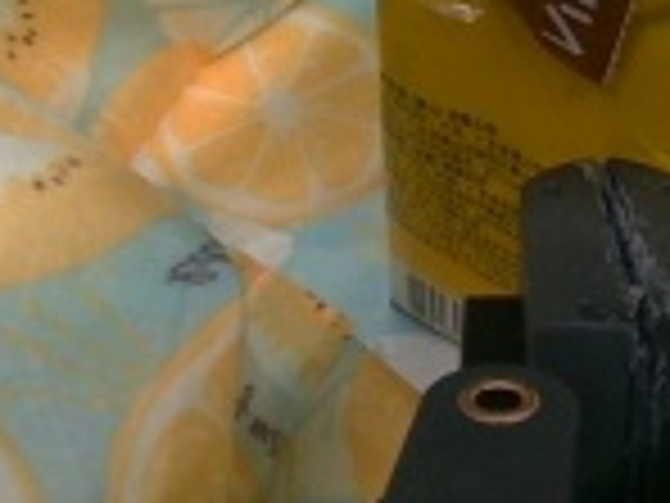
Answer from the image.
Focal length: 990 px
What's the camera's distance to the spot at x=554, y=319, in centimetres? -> I'd say 7.7 centimetres.
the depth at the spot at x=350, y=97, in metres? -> Approximately 0.195 metres.
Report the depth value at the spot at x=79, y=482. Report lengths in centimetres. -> The spot at x=79, y=482 sits about 11.4 centimetres away.
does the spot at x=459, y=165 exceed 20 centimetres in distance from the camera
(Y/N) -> N
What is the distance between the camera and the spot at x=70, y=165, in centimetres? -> Roughly 13.4 centimetres.
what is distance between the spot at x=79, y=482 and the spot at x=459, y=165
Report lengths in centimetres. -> Roughly 5.6 centimetres in a straight line.
